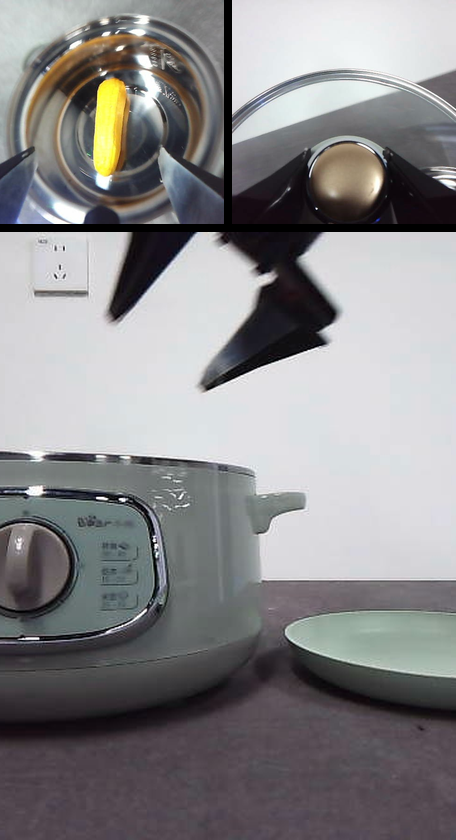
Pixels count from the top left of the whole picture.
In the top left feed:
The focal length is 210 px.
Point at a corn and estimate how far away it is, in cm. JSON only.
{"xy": [109, 126], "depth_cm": 26.5}
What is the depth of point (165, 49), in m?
0.256
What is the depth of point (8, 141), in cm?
24.7
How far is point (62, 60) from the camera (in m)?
0.288
